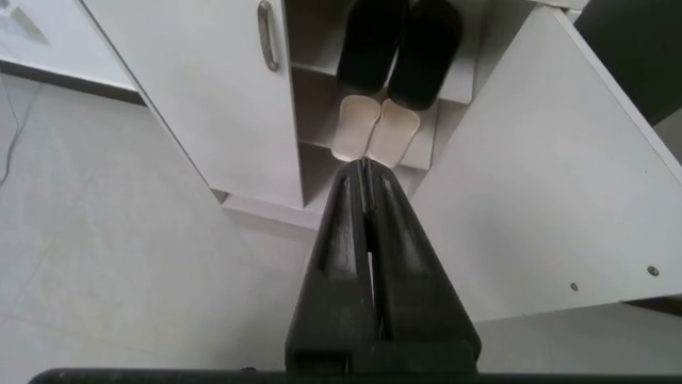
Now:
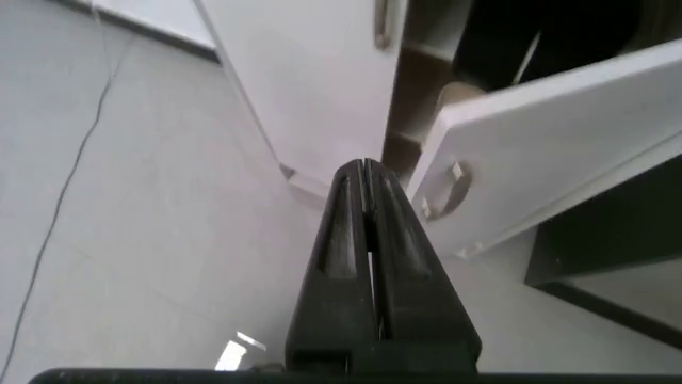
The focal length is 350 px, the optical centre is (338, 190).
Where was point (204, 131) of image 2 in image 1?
[130, 171]
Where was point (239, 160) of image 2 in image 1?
[170, 194]
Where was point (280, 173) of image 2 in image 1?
[214, 198]
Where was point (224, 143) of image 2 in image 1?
[152, 180]
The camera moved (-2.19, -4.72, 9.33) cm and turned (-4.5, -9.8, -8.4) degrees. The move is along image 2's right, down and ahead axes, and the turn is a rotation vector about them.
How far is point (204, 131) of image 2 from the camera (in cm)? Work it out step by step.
Same point in image 1: (130, 171)
Lens distortion: small
With the camera's turn undone = (130, 171) rotated by (4.5, 9.8, 8.4) degrees = (209, 122)
Disparity in y = 122 - 131 = -9 px, too small to triangulate
Depth by eye ≈ 108.6 cm
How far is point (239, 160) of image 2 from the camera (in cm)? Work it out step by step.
Same point in image 1: (170, 194)
Lens distortion: small
With the camera's turn undone = (170, 194) rotated by (4.5, 9.8, 8.4) degrees = (241, 148)
Disparity in y = 148 - 160 = -12 px
Pixels from centre = 148 - 190 = -42 px
Depth = (focal length × move down - pixels from centre × move ahead) / disparity = (350 × (-4.72) - (-42) × 9.33) / (-12) = (-1652 - (-391.86)) / (-12) = -1260.14 / (-12) = 105.0 cm
